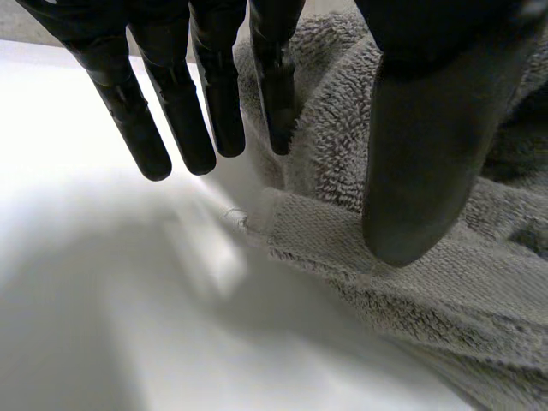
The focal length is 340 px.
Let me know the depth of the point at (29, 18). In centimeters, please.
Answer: Roughly 51.5 cm
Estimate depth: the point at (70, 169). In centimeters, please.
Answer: Roughly 25.3 cm
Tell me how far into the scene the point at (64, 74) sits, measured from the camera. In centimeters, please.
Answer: Roughly 42.6 cm
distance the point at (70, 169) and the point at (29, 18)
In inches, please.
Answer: Roughly 17.1 in
